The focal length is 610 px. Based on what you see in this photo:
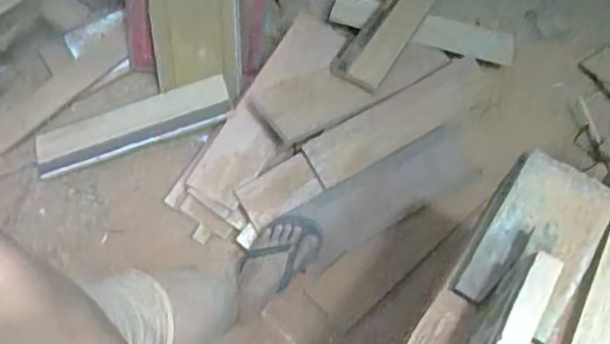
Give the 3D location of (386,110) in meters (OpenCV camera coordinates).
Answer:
(0.176, -0.131, 1.315)

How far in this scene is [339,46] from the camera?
1355mm

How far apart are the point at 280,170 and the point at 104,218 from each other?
1.356 feet

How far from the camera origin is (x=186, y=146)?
1.414 meters

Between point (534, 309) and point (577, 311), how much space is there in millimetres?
108

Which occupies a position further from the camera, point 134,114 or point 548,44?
point 548,44

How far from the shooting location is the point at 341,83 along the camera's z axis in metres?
1.339

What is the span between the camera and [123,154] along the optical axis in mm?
1350

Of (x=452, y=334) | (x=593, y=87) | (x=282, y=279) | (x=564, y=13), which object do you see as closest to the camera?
(x=452, y=334)

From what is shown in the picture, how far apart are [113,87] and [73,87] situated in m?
0.096

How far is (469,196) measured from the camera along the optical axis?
1.270m

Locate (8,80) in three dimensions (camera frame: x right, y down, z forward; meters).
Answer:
(-0.700, -0.217, 1.445)

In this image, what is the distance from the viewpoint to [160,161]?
143.0 cm

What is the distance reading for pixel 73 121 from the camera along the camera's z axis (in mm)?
1451

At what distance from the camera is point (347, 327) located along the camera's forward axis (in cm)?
128.7

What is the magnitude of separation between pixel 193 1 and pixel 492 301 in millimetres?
991

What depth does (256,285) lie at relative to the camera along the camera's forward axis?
125.0 cm

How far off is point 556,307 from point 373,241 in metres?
0.639

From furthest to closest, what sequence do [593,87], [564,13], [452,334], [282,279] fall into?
1. [564,13]
2. [593,87]
3. [282,279]
4. [452,334]

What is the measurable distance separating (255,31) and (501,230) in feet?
3.506

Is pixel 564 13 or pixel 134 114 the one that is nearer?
pixel 134 114

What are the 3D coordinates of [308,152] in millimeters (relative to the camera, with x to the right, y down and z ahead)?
(7, -41, 1307)

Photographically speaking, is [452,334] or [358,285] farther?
[358,285]
